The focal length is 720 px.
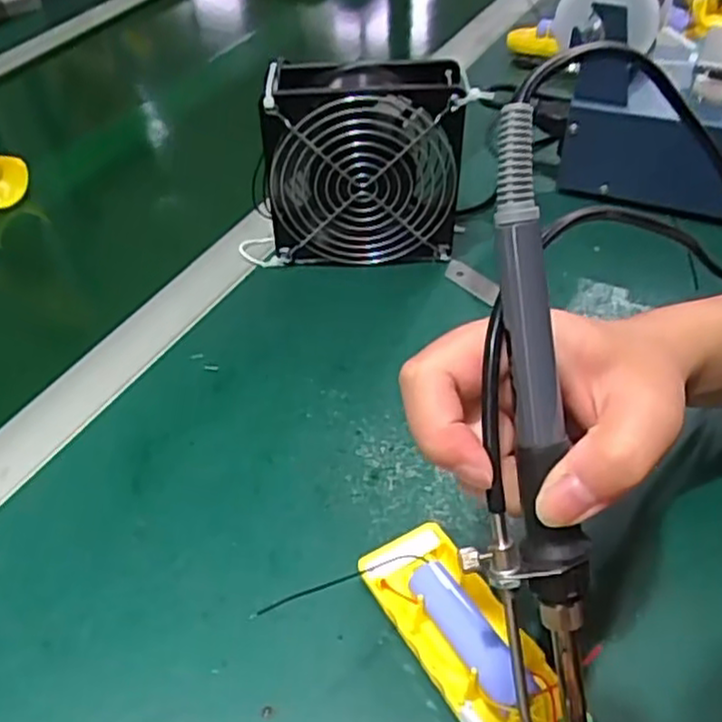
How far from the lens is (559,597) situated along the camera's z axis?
0.224 meters

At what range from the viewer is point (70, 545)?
0.346 metres

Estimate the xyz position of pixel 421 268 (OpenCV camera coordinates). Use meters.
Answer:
(0.041, -0.063, 0.491)

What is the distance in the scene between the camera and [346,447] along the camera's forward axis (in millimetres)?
388

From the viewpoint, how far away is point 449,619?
11.35 inches

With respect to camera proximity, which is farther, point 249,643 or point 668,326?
point 249,643

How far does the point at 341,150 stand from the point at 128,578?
269 millimetres

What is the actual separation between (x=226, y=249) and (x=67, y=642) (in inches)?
11.54

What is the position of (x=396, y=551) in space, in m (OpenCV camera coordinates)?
(0.016, 0.087, 0.325)

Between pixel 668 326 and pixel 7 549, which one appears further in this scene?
pixel 7 549

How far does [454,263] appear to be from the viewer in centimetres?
48.8

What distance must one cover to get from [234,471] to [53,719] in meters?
0.141

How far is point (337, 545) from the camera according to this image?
342mm

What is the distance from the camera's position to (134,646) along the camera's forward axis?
0.313 m

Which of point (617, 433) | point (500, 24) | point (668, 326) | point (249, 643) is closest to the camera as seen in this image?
point (617, 433)

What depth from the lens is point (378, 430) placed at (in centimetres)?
39.6

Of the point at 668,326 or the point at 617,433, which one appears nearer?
the point at 617,433

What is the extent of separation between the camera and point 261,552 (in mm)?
345

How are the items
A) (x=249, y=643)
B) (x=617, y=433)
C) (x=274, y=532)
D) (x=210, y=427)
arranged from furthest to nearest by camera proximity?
(x=210, y=427) → (x=274, y=532) → (x=249, y=643) → (x=617, y=433)

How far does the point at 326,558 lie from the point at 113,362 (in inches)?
7.68

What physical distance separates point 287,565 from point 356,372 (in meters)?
0.129

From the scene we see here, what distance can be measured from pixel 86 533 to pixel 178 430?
7.5 centimetres

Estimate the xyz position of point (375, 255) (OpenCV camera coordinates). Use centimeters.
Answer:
(1.0, -7.2, 49.2)
